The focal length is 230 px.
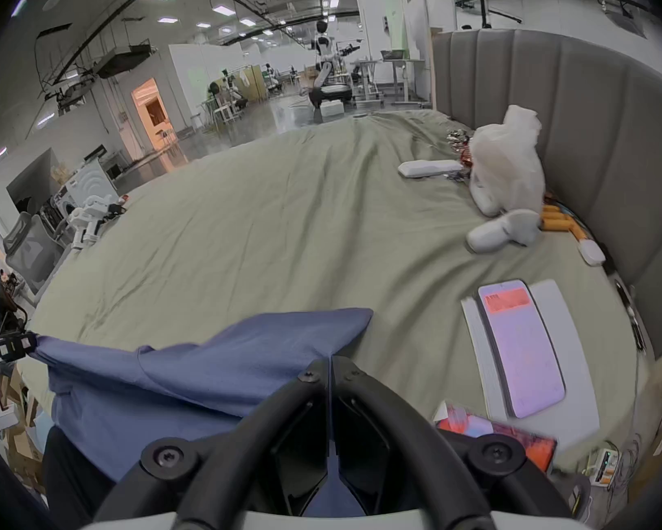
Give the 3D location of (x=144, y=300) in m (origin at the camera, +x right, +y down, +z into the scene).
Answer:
(-0.353, 0.068, 0.344)

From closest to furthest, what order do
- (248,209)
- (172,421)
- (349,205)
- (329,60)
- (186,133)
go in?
(172,421) → (349,205) → (248,209) → (329,60) → (186,133)

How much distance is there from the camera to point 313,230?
14.90 inches

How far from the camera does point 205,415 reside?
0.187 meters

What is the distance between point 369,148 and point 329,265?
16.17 inches

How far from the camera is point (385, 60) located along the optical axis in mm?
2472

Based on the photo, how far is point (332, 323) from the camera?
9.15 inches

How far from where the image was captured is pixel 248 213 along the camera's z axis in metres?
0.459

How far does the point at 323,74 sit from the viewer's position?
9.573 feet

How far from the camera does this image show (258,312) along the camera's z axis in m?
0.290

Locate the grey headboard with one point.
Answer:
[598, 136]

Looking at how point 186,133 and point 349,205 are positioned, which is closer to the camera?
point 349,205

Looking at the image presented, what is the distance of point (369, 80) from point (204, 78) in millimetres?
5176

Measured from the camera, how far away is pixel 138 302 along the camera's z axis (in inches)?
13.45

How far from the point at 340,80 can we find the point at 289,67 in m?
3.047

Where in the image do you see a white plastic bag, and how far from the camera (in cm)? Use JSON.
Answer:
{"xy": [505, 166], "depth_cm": 26.8}

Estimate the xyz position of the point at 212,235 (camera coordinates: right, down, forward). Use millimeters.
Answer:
(-243, -60, 432)

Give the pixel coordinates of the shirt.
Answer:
[196,370]

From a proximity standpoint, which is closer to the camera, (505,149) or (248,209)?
(505,149)

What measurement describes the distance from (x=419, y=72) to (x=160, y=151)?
652.0cm
